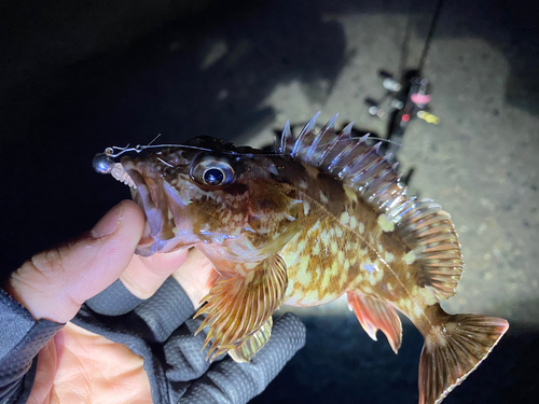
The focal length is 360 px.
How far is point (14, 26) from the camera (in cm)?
39.3
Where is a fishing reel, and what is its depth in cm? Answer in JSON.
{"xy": [402, 105], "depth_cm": 41.9}
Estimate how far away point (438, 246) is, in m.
0.27
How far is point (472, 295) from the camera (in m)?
0.44
